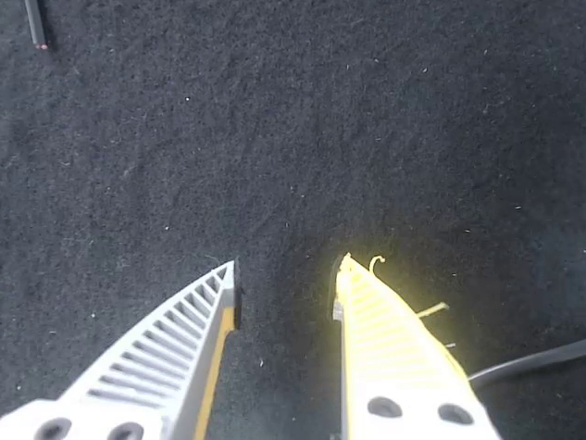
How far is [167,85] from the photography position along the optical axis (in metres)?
0.167

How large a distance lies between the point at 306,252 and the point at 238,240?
0.085ft

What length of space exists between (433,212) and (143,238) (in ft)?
0.356

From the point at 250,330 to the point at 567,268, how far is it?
11.3 cm

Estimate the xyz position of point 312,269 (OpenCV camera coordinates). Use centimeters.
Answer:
(0.7, 1.8, 15.4)

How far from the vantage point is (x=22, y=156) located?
165 mm

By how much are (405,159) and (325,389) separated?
0.087 meters

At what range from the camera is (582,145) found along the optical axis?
0.156 meters

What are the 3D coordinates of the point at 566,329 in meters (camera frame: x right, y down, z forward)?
(0.093, 0.037, 0.147)

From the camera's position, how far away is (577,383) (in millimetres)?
144

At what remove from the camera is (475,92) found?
0.161m

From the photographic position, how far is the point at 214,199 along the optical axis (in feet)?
0.523

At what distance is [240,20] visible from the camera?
0.559ft

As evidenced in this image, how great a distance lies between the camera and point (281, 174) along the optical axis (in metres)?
0.160

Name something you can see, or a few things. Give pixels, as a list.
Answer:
- black cable (533, 361)
